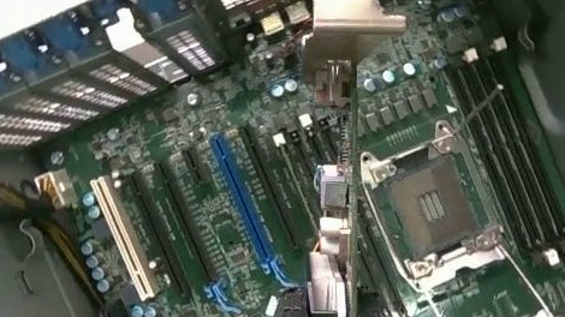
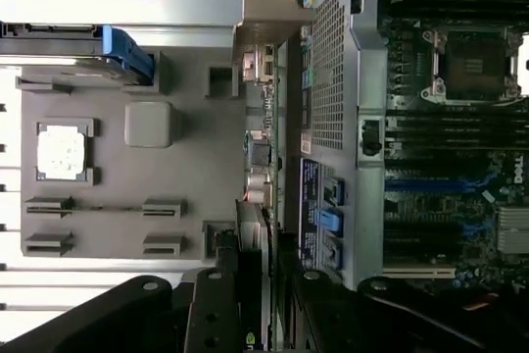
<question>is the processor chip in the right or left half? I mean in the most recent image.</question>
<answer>left</answer>
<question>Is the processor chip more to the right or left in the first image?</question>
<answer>right</answer>
